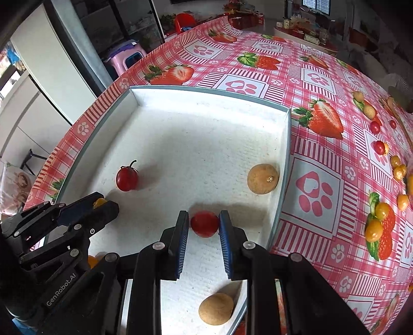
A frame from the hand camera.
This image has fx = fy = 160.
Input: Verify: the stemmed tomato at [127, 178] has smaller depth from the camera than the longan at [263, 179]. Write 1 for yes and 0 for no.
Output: 0
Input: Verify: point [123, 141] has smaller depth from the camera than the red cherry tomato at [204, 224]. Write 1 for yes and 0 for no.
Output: 0
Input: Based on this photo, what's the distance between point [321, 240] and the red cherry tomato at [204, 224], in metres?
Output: ~0.112 m
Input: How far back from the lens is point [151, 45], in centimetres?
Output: Point [151, 45] sits about 129.4 cm away.
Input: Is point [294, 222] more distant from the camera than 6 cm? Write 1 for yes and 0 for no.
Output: 1
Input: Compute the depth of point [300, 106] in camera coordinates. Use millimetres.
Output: Looks like 176 mm.
